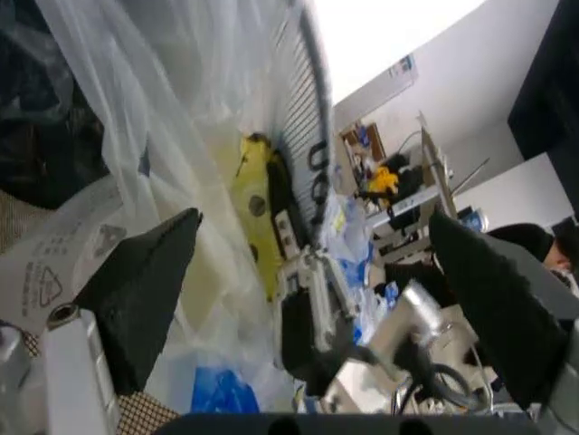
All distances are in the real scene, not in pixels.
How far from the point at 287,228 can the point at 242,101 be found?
7.7 centimetres

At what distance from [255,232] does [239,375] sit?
0.281 ft

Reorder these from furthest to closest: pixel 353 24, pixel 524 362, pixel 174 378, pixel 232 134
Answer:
pixel 353 24 → pixel 232 134 → pixel 174 378 → pixel 524 362

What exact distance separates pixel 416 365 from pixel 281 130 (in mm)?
148

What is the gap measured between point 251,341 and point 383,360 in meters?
0.085

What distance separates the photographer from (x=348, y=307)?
21.4 cm

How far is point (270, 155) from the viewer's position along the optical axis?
0.236m

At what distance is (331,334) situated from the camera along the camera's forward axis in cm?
18.8

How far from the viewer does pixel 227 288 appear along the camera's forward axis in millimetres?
177

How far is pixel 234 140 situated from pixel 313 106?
6.7 centimetres

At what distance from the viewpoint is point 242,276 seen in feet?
0.613

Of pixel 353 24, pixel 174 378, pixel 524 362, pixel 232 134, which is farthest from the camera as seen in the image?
pixel 353 24

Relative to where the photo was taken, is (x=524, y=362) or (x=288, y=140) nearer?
(x=524, y=362)

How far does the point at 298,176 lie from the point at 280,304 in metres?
0.073

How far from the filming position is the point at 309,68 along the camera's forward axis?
177 millimetres

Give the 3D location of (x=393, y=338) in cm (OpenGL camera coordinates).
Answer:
(6.8, -5.8, -18.5)

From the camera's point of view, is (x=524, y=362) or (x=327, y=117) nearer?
(x=524, y=362)

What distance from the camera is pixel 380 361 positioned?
187mm

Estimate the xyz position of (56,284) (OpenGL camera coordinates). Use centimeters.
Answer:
(-14.3, -3.1, -18.0)

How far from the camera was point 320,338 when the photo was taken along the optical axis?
18.1cm

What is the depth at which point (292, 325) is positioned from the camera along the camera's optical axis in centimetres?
19.6

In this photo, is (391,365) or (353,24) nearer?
(391,365)

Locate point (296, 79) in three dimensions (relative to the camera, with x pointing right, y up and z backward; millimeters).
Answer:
(6, 67, -188)
